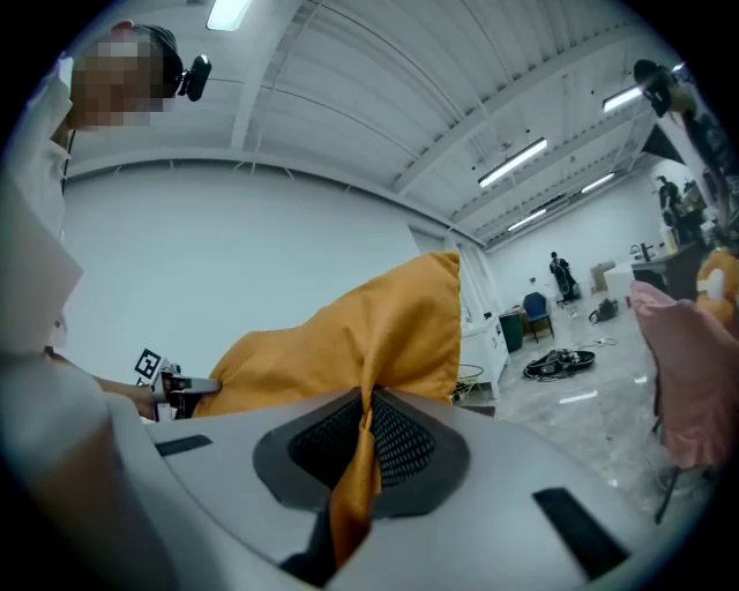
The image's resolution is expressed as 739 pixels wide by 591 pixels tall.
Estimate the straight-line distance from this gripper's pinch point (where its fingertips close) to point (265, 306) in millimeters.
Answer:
1112

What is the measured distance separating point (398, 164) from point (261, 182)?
5.375 feet

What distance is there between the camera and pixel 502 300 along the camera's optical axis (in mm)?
4883

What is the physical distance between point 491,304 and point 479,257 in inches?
57.18

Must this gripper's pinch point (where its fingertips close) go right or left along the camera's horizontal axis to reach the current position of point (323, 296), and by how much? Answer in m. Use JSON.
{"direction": "left", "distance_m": 0.341}

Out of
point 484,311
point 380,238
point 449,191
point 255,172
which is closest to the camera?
point 255,172

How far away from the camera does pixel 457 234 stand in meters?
3.928

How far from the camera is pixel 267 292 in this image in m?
1.040

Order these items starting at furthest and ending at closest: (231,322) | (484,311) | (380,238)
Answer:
(484,311)
(380,238)
(231,322)

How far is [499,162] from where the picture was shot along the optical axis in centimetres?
202.5

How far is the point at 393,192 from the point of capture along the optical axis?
7.129 ft

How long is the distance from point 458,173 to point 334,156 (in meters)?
1.960

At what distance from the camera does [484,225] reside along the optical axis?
4.305 metres

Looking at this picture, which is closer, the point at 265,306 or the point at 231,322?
the point at 231,322

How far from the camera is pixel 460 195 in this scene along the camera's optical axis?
9.222 feet

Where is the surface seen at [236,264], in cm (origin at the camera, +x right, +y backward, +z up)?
(-87.6, -96.7, 22.0)

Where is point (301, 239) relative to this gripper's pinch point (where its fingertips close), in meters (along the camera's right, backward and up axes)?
(-0.551, -1.224, 0.535)

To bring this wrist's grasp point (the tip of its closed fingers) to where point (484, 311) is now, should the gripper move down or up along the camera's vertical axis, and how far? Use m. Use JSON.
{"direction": "down", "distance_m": 0.222}

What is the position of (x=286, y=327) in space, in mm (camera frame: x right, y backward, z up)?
(-532, -1044, -182)

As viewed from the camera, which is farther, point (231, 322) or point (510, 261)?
point (510, 261)

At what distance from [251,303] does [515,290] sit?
654.9 cm

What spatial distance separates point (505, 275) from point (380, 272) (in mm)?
5362

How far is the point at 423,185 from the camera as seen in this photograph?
2.375 metres

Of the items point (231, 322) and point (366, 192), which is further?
point (366, 192)

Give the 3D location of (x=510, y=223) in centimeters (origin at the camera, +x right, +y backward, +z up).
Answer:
(400.6, -397.9, 215.4)

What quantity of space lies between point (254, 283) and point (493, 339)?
7.904 ft

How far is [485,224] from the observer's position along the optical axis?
13.869ft
